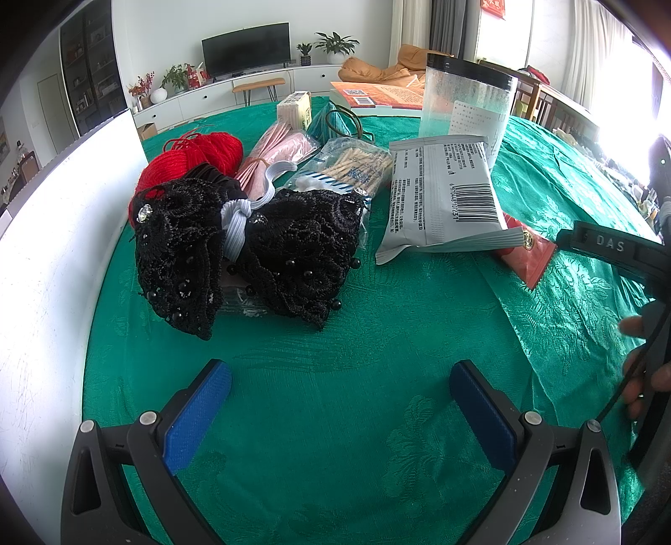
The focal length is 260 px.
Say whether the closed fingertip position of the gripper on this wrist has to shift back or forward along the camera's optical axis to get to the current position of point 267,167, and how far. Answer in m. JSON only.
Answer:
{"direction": "forward", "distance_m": 0.043}

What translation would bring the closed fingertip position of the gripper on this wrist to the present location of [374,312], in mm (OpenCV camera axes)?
(19, -22, 6)

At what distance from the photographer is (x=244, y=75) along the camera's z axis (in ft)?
5.585

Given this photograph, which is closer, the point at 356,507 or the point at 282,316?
the point at 356,507

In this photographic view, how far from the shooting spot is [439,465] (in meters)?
0.090

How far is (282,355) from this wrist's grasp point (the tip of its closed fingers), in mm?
29

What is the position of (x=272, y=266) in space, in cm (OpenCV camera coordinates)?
(-3.1, -1.0, 11.7)

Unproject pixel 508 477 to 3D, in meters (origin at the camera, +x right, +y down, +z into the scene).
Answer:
(0.043, 0.049, 0.042)

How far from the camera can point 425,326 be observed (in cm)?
13.2

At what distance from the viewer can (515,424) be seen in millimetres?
59

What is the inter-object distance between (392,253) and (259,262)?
0.257 feet

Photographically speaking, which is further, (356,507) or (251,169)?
(251,169)

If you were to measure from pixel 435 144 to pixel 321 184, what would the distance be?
0.105 metres

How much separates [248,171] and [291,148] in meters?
0.052

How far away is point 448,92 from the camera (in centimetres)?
15.5

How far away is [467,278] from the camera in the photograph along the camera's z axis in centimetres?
14.9

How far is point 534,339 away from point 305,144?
24.2cm

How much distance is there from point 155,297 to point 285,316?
0.068m

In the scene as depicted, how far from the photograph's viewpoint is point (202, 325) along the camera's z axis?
0.096 metres

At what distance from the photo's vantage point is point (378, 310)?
0.137 meters

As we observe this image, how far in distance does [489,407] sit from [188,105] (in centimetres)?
288.4

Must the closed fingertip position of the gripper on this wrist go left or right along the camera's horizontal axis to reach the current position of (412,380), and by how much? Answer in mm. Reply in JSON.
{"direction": "right", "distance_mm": 36}

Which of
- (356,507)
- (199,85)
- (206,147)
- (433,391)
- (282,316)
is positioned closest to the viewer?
(356,507)

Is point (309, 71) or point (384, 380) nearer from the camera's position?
point (384, 380)

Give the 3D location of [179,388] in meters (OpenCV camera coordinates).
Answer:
(-0.083, 0.052, 0.109)

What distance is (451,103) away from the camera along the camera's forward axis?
0.162 metres

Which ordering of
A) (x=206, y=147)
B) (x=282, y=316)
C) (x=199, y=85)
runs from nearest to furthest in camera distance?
(x=282, y=316)
(x=206, y=147)
(x=199, y=85)
